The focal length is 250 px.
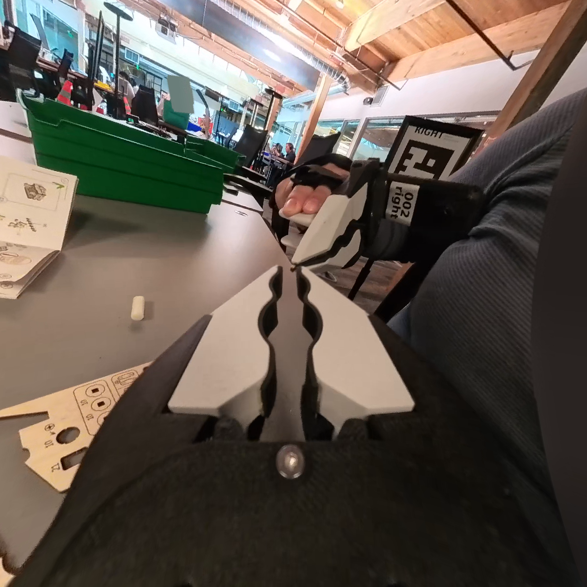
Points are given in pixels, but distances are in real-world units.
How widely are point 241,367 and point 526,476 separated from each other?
228 millimetres

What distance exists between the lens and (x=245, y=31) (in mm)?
4505

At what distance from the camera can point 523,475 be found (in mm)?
174

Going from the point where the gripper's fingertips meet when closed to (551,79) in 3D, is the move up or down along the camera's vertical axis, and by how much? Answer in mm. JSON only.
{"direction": "up", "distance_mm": 1636}

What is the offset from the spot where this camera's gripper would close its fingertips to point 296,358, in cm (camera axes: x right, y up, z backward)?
(0.3, -8.2, -10.3)

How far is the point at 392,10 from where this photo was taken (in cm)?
360.7

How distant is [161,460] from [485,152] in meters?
0.407

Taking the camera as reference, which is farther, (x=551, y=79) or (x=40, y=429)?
(x=551, y=79)

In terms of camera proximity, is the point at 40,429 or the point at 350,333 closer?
the point at 350,333

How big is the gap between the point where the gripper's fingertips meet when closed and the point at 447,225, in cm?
16.1

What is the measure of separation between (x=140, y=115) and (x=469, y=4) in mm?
4551

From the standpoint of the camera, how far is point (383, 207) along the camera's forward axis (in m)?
0.257

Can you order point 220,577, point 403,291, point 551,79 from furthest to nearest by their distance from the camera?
point 551,79 → point 403,291 → point 220,577

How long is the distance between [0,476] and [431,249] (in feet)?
1.530

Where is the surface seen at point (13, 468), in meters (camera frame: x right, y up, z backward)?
(-0.132, -0.082, -0.116)

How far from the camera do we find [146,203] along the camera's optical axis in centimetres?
46.5

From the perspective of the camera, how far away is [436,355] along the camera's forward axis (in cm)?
25.3

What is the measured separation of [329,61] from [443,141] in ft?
18.980

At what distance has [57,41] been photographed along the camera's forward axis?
13.854 ft

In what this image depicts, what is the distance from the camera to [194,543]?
0.132 feet

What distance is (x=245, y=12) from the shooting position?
4.164 m

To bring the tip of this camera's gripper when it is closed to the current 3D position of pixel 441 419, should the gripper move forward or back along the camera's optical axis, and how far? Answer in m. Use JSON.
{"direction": "back", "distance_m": 0.091}

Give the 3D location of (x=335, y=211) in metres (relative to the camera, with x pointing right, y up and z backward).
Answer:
(0.029, 0.056, -0.169)

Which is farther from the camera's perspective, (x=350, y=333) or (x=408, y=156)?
(x=408, y=156)

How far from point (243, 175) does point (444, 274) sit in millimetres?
1435

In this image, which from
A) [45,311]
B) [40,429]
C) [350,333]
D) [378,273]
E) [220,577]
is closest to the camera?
[220,577]

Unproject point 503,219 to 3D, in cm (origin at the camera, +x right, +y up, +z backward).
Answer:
(19.9, 7.0, -23.4)
